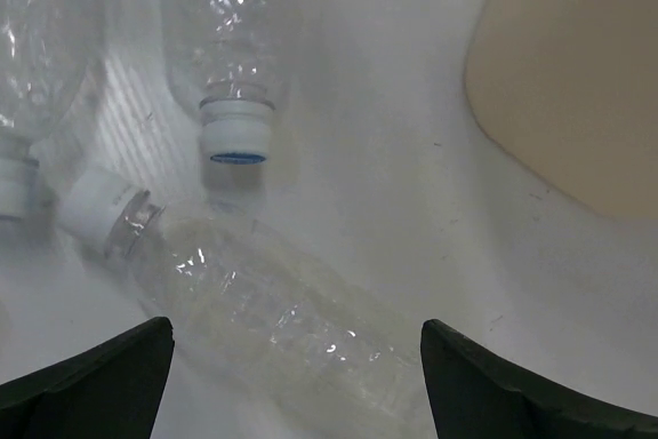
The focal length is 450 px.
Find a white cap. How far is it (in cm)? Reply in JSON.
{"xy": [237, 125], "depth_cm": 18.4}
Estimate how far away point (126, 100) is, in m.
0.21
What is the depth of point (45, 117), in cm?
19.9
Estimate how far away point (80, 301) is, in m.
0.21
